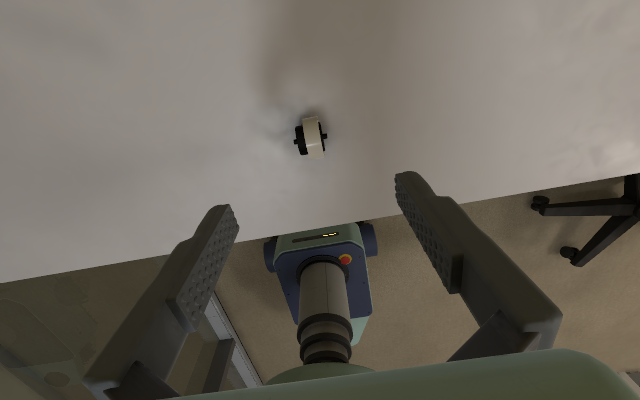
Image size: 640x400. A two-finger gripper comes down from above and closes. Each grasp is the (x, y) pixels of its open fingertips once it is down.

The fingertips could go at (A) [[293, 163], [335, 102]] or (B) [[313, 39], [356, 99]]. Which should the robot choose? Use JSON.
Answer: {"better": "A", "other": "misses"}

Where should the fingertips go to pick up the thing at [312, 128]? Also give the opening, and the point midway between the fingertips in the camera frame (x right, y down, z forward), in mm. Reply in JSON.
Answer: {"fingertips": [[286, 138], [335, 130]], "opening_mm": 43, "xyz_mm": [-8, -56, 234]}

